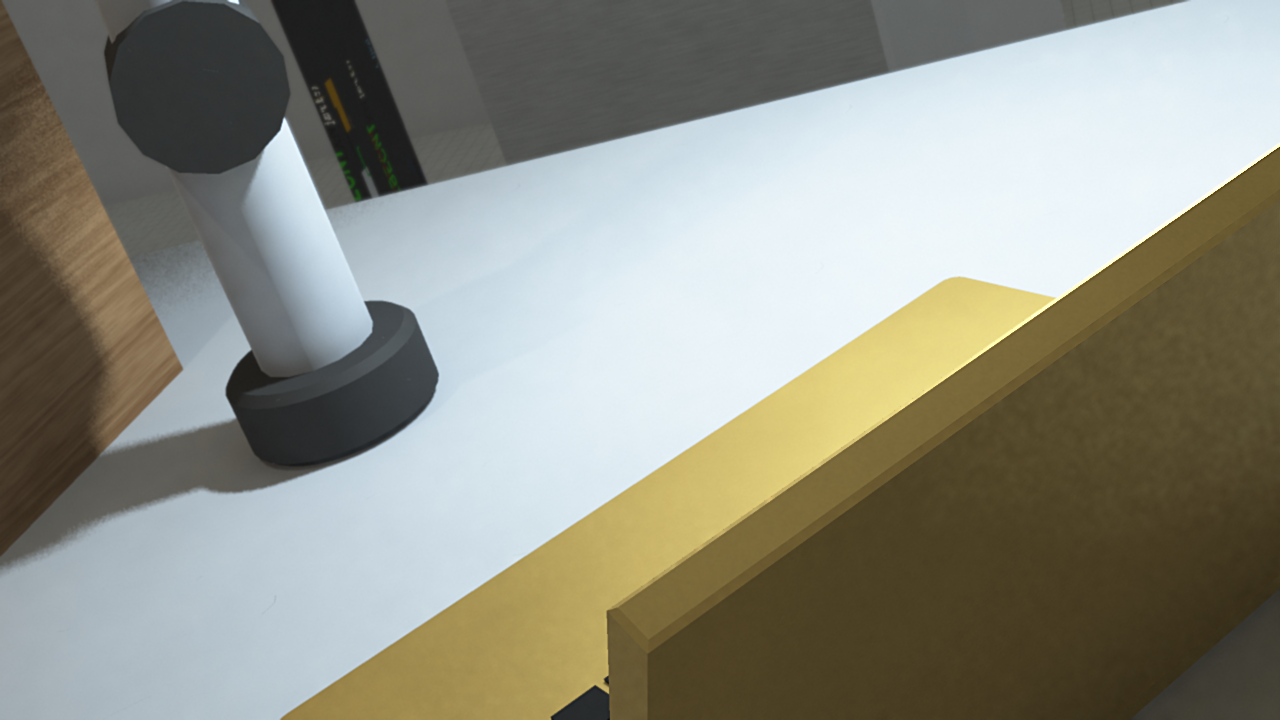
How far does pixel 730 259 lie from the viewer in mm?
740

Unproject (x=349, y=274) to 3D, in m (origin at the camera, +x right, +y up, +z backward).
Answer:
(-0.121, 0.036, -0.694)

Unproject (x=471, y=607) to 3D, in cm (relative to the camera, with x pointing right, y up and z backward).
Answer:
(-5.4, -7.9, -53.1)

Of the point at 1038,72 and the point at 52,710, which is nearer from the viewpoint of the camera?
the point at 52,710

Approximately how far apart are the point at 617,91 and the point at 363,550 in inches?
58.00

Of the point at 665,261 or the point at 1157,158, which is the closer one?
the point at 1157,158

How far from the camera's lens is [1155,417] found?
281 millimetres

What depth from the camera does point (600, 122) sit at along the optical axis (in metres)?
2.052

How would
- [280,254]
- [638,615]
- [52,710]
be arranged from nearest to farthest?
1. [638,615]
2. [52,710]
3. [280,254]

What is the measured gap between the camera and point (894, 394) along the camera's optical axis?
0.565 meters

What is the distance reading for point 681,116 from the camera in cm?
203.0

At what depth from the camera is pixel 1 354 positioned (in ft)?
2.365

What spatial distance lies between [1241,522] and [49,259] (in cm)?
56.3

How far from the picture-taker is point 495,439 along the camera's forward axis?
2.154ft

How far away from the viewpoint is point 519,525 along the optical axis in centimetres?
59.1

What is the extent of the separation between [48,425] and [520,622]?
0.324 m

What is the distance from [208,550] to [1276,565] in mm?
401

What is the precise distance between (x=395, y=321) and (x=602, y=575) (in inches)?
8.59

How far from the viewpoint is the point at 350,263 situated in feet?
2.933

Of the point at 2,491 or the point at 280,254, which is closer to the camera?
the point at 280,254

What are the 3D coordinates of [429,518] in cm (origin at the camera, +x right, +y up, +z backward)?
(-7.8, -5.9, -61.7)

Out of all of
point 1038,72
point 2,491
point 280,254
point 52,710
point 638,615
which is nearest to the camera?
point 638,615

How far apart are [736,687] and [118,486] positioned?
55.7 centimetres
